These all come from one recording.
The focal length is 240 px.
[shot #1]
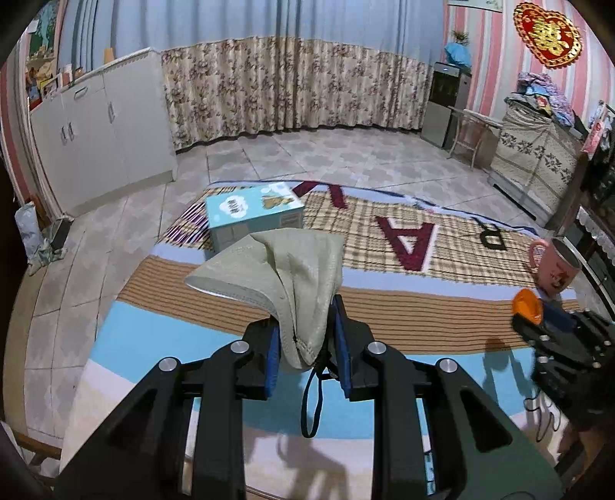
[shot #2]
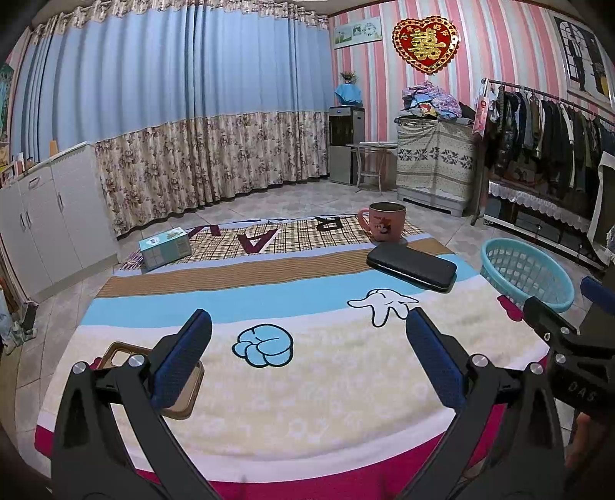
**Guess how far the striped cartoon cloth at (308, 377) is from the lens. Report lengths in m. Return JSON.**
{"estimate_m": 0.21}

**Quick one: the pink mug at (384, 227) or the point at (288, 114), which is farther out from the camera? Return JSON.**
{"estimate": "point at (288, 114)"}

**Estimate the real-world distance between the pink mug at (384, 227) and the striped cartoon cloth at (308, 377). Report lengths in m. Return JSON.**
{"estimate_m": 0.33}

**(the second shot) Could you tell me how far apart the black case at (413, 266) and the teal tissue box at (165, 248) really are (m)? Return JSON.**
{"estimate_m": 0.47}

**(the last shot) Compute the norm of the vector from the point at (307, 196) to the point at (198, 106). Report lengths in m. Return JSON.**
{"estimate_m": 1.51}

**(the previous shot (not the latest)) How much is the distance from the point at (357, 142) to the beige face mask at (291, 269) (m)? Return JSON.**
{"estimate_m": 2.18}

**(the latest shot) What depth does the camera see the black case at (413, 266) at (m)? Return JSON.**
{"estimate_m": 0.37}

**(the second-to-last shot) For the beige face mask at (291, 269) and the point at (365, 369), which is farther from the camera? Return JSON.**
{"estimate": "beige face mask at (291, 269)"}

